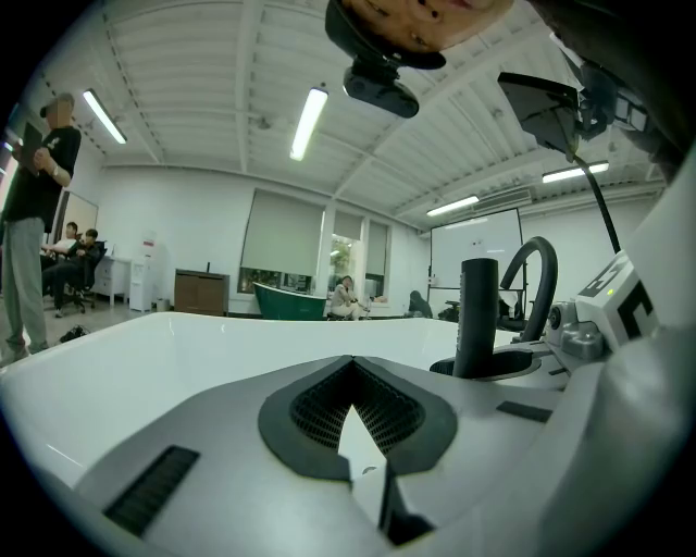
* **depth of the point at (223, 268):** 2.487 meters
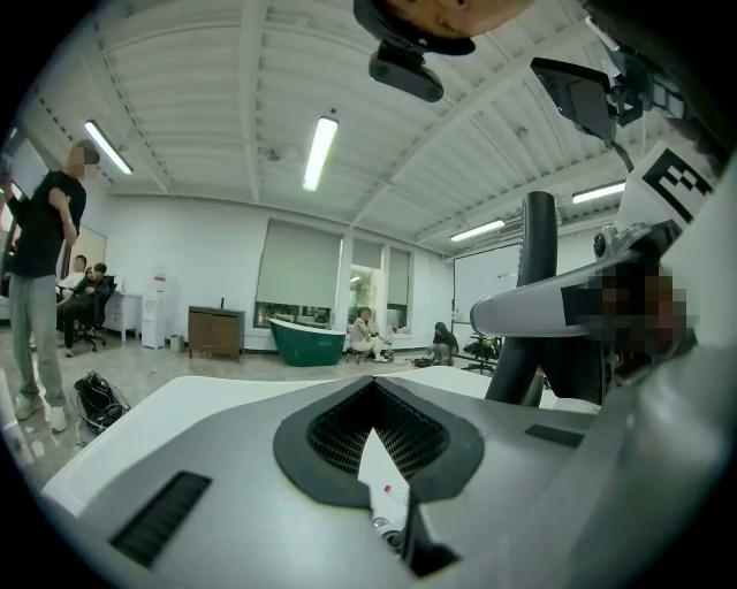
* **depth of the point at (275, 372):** 1.998 meters
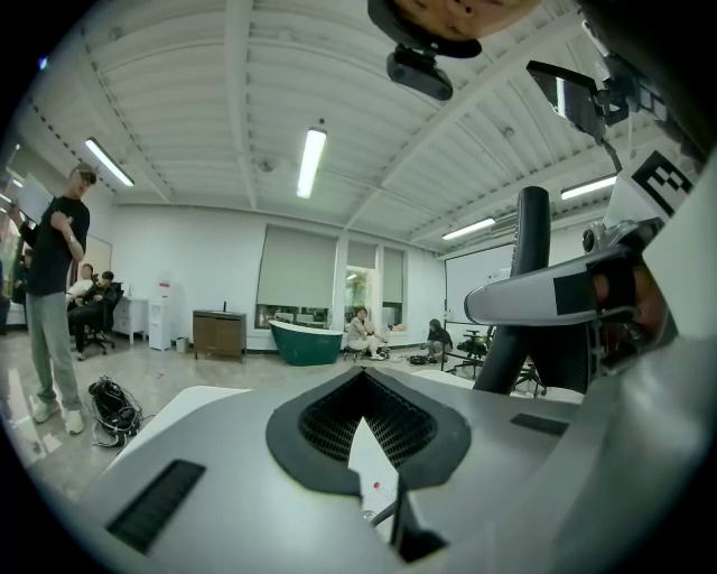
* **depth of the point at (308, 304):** 3.272 meters
